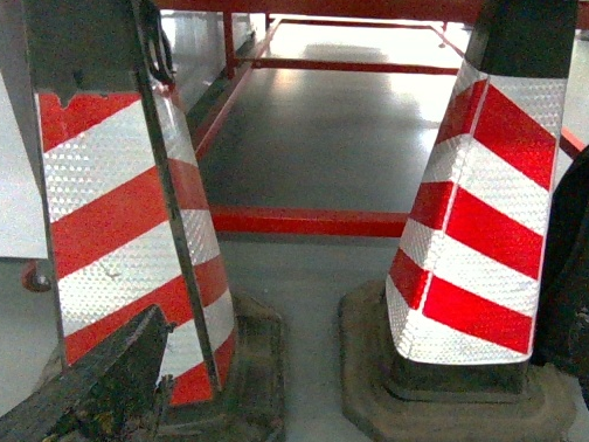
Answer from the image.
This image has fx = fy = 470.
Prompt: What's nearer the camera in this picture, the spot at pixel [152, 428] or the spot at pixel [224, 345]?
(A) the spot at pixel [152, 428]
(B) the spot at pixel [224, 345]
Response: A

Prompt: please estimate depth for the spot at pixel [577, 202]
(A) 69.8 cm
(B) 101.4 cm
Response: A

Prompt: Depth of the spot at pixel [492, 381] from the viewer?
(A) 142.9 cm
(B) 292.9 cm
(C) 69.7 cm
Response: C

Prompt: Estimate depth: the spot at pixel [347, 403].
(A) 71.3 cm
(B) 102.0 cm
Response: A

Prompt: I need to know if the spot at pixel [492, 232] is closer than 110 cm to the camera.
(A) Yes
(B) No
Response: A

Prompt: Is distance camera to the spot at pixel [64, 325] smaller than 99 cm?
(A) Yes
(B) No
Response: A

